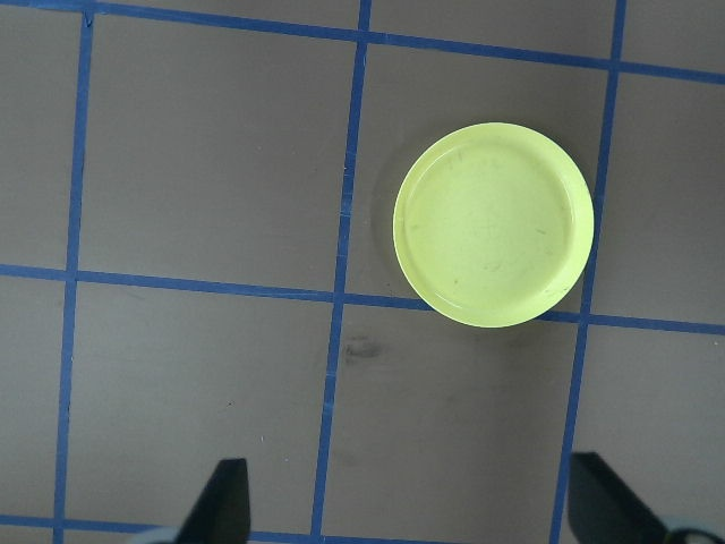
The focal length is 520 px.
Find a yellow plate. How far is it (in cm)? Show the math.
Location: (494, 215)
Endpoints: (421, 297), (565, 153)
Size in pixels = √((565 − 421)² + (297 − 153)²) = 204 px
True size ≈ 18.3 cm
Depth = focal length × true size ÷ size in pixels = 520 × 18.3 ÷ 204 = 46.6 cm
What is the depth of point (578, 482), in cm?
13.8
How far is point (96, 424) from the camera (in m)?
0.488
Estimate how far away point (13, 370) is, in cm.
48.0
